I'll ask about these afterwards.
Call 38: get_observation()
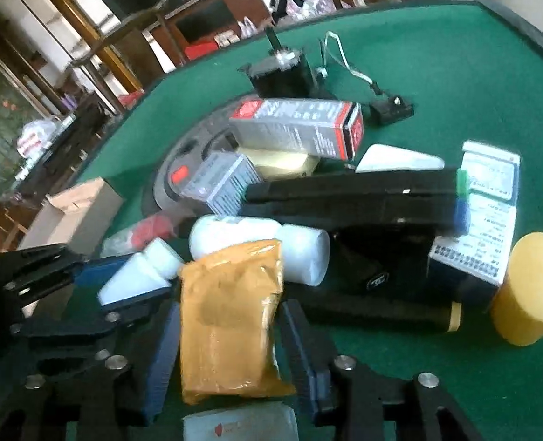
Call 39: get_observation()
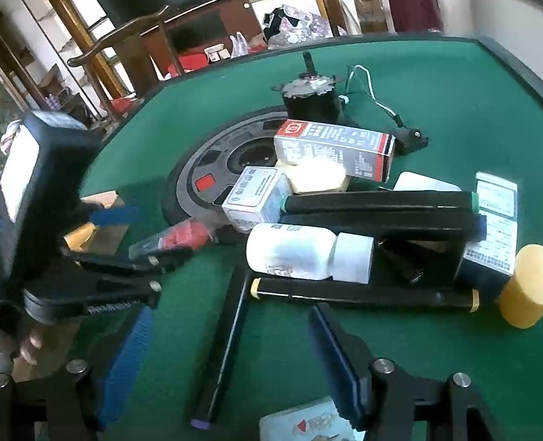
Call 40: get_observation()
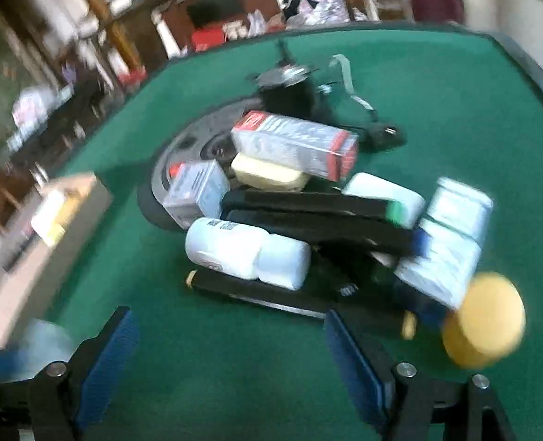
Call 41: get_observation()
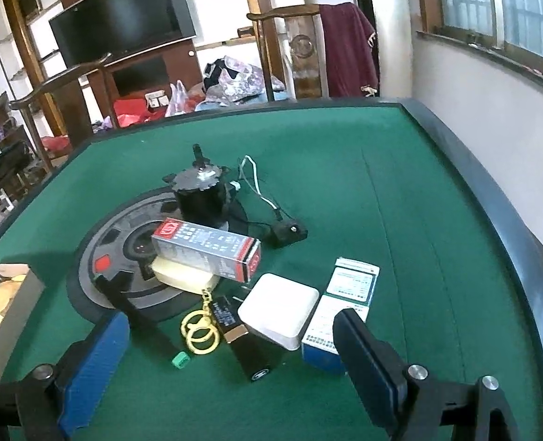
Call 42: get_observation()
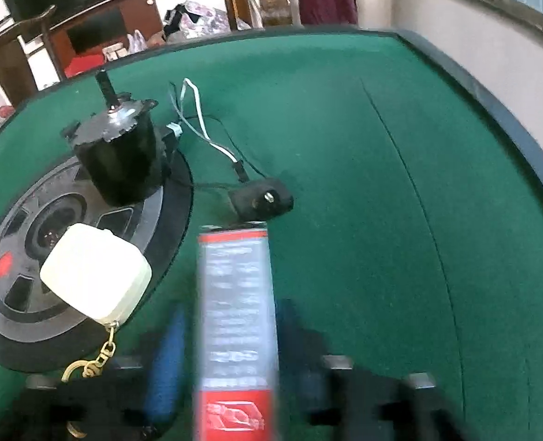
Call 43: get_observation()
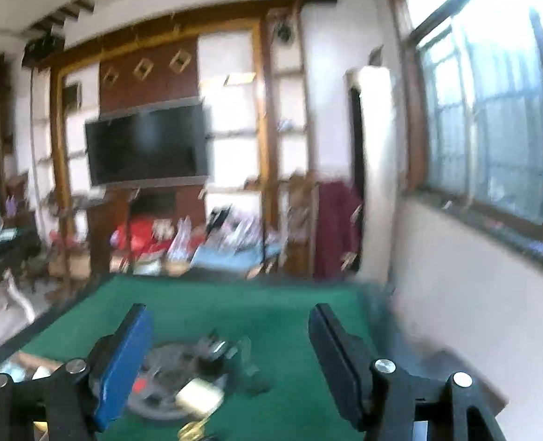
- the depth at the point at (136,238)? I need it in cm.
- 235.0 cm
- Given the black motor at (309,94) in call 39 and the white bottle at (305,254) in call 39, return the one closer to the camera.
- the white bottle
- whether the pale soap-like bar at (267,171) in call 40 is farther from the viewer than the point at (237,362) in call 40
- yes
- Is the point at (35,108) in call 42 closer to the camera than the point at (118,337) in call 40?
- no
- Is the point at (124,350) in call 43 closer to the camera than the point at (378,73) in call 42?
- yes
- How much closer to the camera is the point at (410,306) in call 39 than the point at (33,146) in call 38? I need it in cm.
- 122.6 cm
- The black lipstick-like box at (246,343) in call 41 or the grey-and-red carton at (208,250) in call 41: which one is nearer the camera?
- the black lipstick-like box
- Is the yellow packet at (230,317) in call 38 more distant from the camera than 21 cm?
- no
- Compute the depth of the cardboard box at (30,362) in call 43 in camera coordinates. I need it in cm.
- 36.0 cm
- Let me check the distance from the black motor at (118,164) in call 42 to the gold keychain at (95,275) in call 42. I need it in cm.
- 7.4 cm
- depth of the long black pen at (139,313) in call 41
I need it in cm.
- 23.0 cm
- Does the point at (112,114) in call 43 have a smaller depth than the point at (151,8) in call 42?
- no
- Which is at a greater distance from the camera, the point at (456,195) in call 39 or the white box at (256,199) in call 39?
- the white box at (256,199) in call 39
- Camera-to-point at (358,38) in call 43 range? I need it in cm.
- 193.9 cm
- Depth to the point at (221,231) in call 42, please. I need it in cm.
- 12.4 cm
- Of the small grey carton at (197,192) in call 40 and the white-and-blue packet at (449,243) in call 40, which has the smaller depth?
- the white-and-blue packet
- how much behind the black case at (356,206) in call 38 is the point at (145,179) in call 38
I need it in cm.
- 19.2 cm
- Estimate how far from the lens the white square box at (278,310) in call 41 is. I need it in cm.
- 20.0 cm
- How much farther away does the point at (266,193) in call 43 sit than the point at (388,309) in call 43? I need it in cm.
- 159.2 cm
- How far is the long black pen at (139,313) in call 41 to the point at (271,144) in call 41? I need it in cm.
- 32.9 cm
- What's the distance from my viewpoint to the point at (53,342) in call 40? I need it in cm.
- 13.4 cm
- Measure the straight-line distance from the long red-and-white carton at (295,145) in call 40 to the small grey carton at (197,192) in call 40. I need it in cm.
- 8.6 cm
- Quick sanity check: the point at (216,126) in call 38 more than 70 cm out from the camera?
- no
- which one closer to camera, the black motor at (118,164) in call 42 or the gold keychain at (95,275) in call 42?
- the gold keychain
